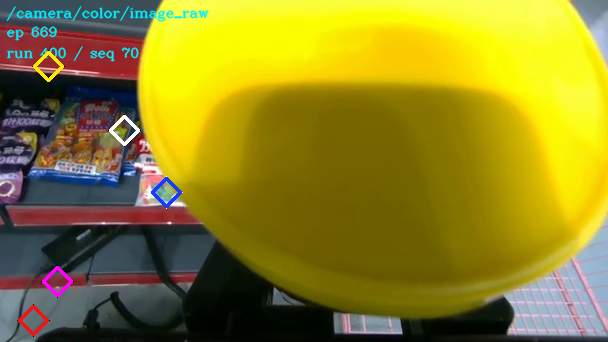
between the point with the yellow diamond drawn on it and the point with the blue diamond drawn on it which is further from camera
point with the blue diamond drawn on it
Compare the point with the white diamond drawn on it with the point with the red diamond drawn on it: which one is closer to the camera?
point with the white diamond drawn on it
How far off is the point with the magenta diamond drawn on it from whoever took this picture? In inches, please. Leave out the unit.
35.6
